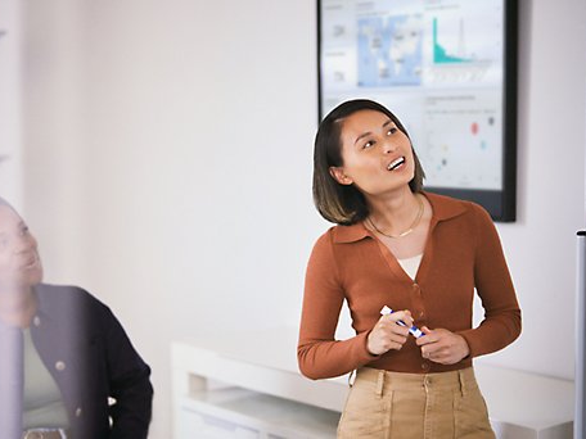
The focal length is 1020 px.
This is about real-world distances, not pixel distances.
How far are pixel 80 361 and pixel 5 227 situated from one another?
10.4 inches

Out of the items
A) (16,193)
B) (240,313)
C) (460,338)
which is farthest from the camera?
(240,313)

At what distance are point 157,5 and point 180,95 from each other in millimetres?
219

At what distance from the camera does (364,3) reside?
2271 millimetres

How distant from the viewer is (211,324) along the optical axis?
2.59m

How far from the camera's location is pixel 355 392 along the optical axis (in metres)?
1.57

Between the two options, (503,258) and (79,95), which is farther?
(79,95)

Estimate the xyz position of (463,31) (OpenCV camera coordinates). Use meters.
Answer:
(0.35, -0.38, 2.06)

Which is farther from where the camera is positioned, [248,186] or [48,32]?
[248,186]

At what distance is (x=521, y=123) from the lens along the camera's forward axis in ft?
6.59

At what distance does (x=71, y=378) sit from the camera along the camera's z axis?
1.77 meters

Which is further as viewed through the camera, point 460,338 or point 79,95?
point 79,95

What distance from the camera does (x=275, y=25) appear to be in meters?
2.46

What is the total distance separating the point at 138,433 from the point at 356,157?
65 centimetres

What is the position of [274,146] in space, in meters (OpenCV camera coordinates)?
(-0.05, -0.18, 2.48)

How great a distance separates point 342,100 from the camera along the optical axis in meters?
2.32

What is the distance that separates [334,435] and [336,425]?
0.08 meters

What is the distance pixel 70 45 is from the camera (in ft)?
6.40

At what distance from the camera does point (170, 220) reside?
8.01 ft

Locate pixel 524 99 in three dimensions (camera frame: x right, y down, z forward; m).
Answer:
(0.46, -0.24, 2.00)

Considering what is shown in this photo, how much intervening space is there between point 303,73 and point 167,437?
0.92 m

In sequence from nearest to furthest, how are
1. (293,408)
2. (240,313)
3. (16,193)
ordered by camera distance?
(16,193), (293,408), (240,313)

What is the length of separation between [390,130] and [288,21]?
0.96 m
